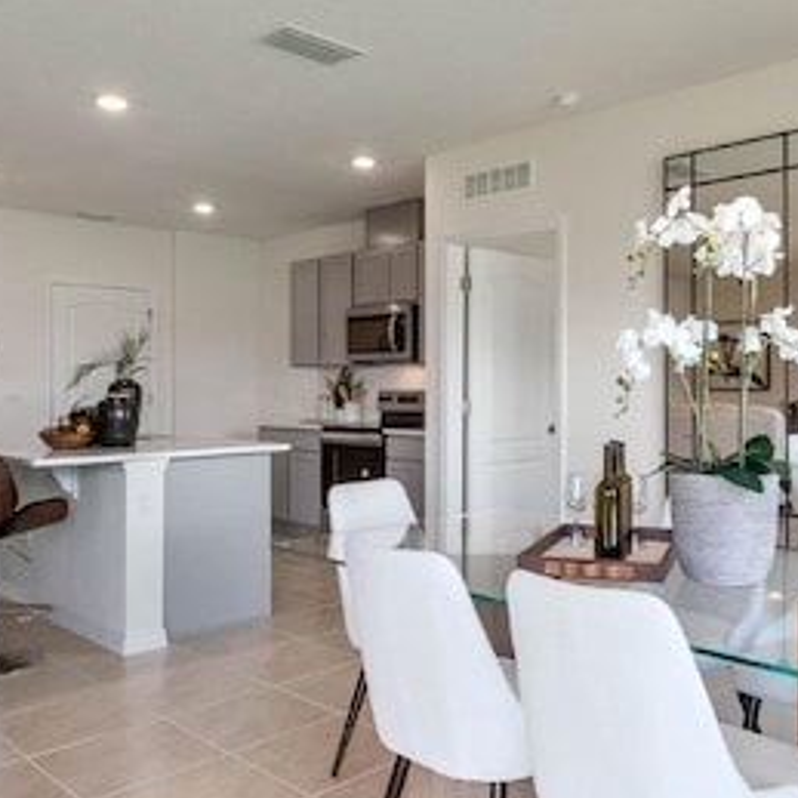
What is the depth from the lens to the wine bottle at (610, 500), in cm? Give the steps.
Edge pixels: (613, 439), (613, 559)
True span across the view ≈ 30.9 cm
Span in pixels = 559 - 439 = 120 px
Focal length ≈ 930 px
Depth = focal length × true span / span in pixels = 930 × 30.9 / 120 = 239.5 cm
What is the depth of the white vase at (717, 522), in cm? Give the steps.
Edge pixels: (720, 476), (720, 587)
True span across the view ≈ 25.5 cm
Span in pixels = 587 - 476 = 111 px
Depth = focal length × true span / span in pixels = 930 × 25.5 / 111 = 213.6 cm
